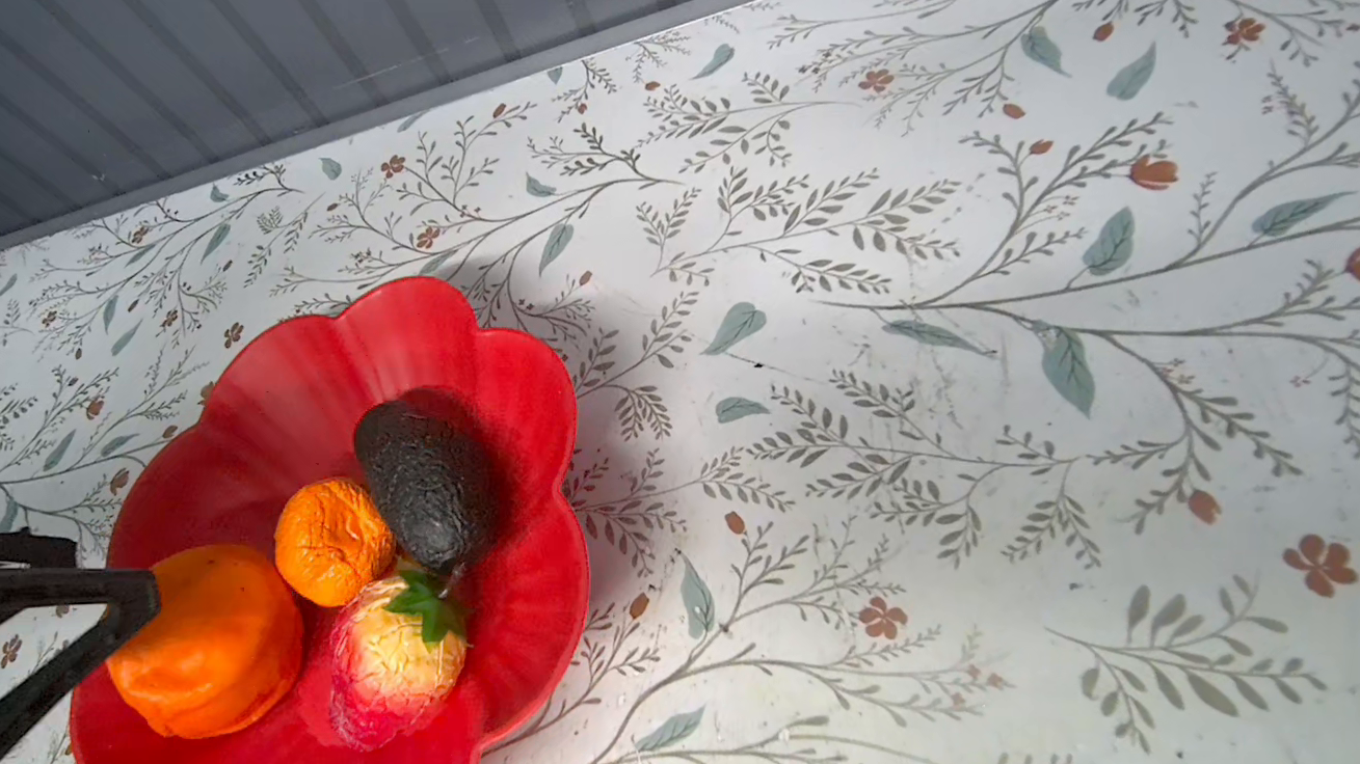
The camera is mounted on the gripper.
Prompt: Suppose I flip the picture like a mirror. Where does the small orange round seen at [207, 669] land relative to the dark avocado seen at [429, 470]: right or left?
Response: right

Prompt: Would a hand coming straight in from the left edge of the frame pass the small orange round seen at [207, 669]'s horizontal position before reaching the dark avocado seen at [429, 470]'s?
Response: yes

